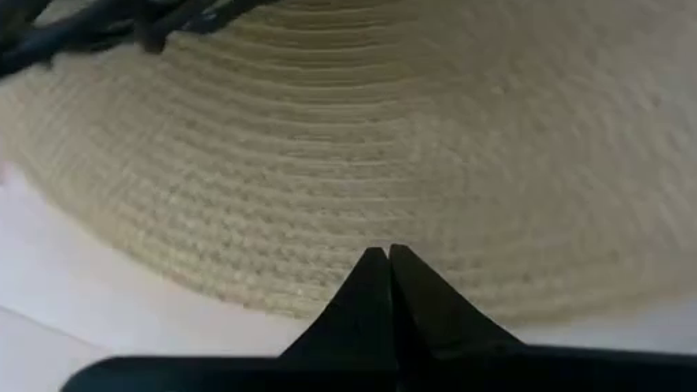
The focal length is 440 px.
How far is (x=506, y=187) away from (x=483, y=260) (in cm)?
1.8

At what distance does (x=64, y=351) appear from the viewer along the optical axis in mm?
151

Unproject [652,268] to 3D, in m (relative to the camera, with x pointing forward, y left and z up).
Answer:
(0.098, -0.067, -0.016)

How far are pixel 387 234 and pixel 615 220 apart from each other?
0.171 ft

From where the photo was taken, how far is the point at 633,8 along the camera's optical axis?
3.81 inches

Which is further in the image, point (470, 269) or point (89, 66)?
point (89, 66)

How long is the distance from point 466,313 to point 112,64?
0.13 meters

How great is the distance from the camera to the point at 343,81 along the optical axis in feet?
0.38

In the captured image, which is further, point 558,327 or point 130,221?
point 130,221

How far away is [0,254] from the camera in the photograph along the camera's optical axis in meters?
0.16

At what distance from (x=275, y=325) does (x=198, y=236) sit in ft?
0.12

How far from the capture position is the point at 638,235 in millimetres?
98

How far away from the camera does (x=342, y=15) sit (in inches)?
4.47

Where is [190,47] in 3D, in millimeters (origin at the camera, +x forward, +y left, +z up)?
(126, 46, 43)

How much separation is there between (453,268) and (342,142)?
0.04 meters

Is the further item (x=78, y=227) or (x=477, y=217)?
(x=78, y=227)

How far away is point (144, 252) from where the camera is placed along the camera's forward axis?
13.8 cm

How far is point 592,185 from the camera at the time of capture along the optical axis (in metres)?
0.10

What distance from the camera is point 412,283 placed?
0.08m

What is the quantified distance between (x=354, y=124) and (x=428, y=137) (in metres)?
0.02

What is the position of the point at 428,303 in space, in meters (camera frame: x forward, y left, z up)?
(0.074, -0.013, -0.018)
